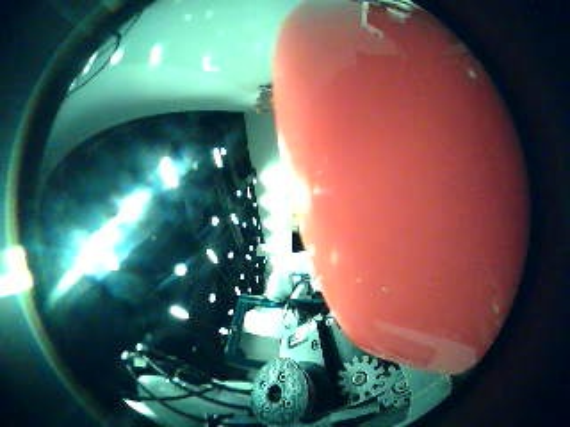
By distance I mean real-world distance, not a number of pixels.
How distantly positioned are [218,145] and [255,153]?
5.965 ft

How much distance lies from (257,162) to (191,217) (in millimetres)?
3400

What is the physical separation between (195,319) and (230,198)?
12.718ft

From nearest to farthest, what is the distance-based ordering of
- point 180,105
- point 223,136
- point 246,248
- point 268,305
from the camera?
point 268,305 < point 180,105 < point 223,136 < point 246,248

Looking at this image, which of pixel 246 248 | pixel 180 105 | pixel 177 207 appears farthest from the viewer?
pixel 246 248

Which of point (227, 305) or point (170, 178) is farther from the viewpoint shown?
point (227, 305)

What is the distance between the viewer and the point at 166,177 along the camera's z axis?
6.355 ft

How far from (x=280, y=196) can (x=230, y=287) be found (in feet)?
13.33

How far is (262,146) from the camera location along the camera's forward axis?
4893mm

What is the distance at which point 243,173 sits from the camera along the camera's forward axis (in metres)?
4.93

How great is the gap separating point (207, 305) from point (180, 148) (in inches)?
168.90

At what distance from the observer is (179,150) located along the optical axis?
232.6cm

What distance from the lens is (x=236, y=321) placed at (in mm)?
516

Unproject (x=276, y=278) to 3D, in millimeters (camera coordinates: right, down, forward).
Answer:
(-32, 269, 493)

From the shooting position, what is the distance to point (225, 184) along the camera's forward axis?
4.02 m

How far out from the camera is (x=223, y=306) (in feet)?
12.54

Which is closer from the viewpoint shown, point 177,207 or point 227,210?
point 177,207

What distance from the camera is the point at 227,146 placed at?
3888mm

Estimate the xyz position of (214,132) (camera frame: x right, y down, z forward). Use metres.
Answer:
(-2.031, -2.235, 3.275)

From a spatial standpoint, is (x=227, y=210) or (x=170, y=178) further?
(x=227, y=210)

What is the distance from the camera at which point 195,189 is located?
2926 millimetres

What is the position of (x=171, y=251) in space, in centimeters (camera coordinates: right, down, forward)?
(-247.0, 91.4, 231.3)

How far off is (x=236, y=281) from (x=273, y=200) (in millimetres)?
3672
